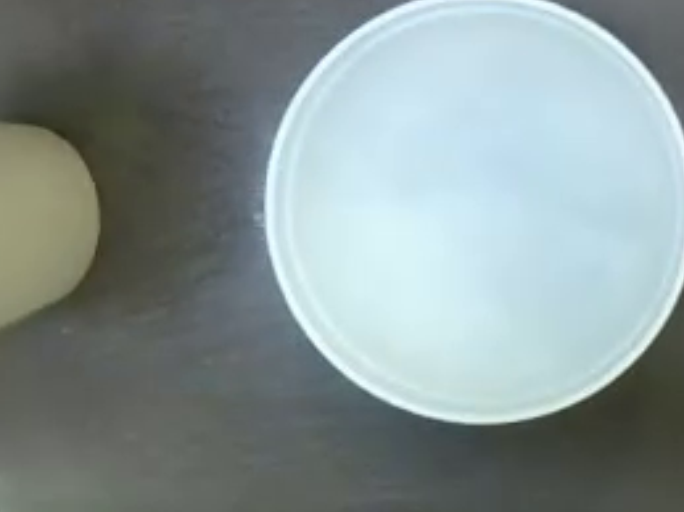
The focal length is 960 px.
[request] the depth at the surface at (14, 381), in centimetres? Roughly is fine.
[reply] Around 35 centimetres.
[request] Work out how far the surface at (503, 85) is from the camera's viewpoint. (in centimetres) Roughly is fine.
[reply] It's 28 centimetres away.
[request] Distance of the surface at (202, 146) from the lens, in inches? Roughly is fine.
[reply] About 13 inches from the camera.
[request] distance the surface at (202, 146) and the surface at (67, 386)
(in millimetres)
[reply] About 104 millimetres.
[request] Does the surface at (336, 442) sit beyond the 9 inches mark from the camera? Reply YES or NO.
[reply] YES
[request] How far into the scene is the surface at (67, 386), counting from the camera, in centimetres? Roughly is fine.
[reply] Close to 35 centimetres.
